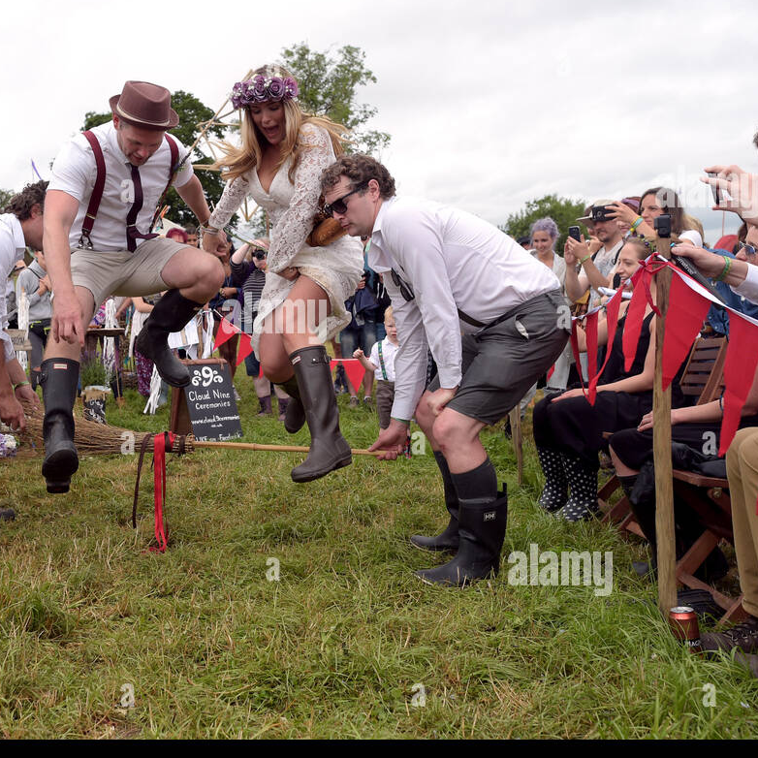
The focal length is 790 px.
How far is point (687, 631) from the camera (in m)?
2.594
